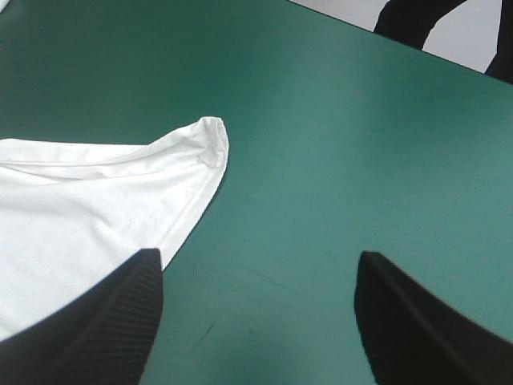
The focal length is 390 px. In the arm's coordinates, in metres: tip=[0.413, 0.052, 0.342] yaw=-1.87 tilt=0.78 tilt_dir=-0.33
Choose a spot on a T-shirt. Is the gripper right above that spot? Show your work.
T-shirt: pixel (79, 200)
Going straight down, the gripper lands at: (244, 326)
Offset right in the picture ≈ -0.169 m
Offset up in the picture ≈ 0.115 m
Picture right, in the arm's axes = (cos(yaw), sin(yaw)) = (cos(-1.87), sin(-1.87)) = (-0.295, -0.956)
Picture up, in the arm's axes = (-sin(yaw), cos(yaw)) = (0.956, -0.295)
Move = offset right * picture right + offset up * picture up = -0.169 * (-0.295, -0.956) + 0.115 * (0.956, -0.295) = (0.160, 0.128) m
Goal = tip + move = (0.413, 0.052) + (0.160, 0.128) = (0.573, 0.180) m
Distance to move = sqrt(0.160^2 + 0.128^2) = 0.205 m
Lined up (within 0.02 m)? 0.205 >= 0.02, so no
